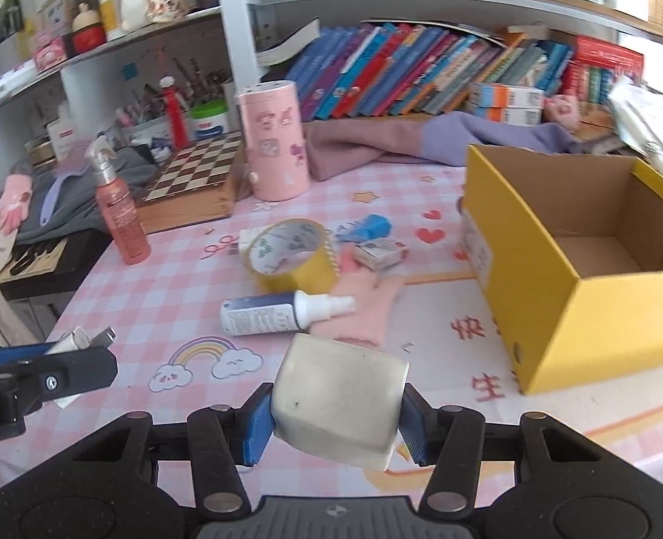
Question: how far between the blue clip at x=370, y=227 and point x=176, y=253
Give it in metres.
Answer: Around 0.250 m, point to point.

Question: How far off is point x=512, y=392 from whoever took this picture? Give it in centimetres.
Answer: I'd estimate 26.5 cm.

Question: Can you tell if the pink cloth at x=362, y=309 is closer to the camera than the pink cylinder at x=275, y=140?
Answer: Yes.

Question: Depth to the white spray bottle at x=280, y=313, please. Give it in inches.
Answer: Somewhere near 12.4 in.

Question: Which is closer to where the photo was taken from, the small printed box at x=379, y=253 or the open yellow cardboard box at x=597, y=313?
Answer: The open yellow cardboard box, by the look of it.

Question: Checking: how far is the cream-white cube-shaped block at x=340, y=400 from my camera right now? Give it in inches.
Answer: It's 5.0 in away.

